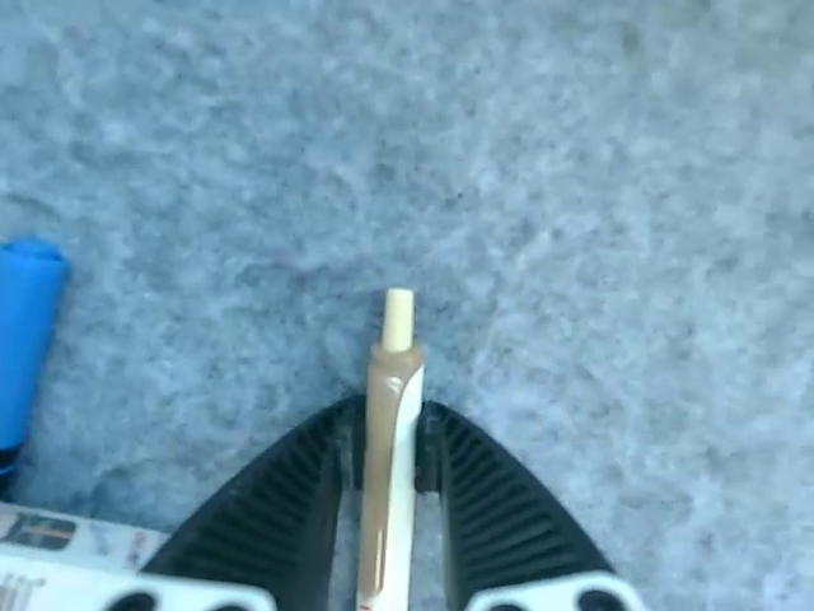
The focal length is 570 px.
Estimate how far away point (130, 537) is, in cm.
11.7
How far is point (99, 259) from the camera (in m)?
0.12
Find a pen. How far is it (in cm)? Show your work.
Position in the image: (392, 369)
Edges: (365, 448), (414, 451)
Apparent size = √((414 - 365)² + (451 - 448)²) = 49 px
True size ≈ 1.0 cm
Depth = focal length × true size / apparent size = 570 × 1.0 / 49 = 11.6 cm
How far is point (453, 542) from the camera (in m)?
0.09
